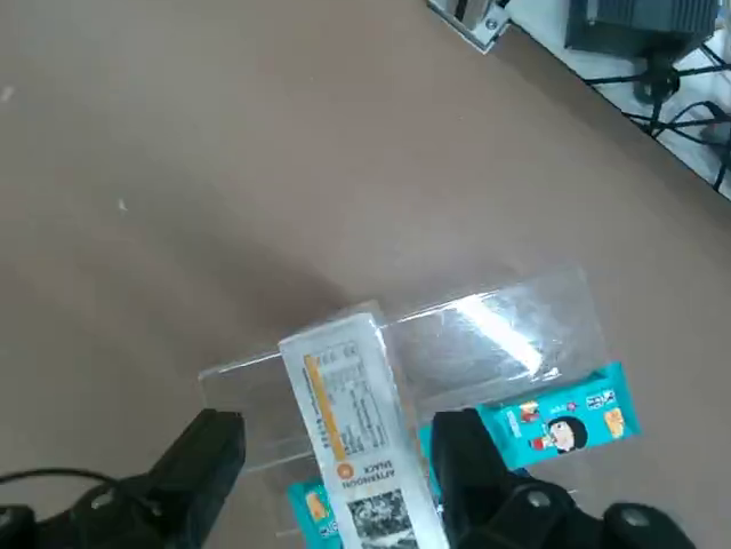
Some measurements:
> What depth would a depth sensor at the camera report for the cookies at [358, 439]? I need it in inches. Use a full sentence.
From the viewpoint of this photo, the cookies at [358, 439] is 6 in away.
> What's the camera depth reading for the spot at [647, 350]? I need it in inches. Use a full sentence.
The spot at [647, 350] lies at roughly 18 in from the camera.
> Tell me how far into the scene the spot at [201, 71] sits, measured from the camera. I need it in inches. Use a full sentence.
Relative to the camera, the spot at [201, 71] sits at a depth of 19 in.
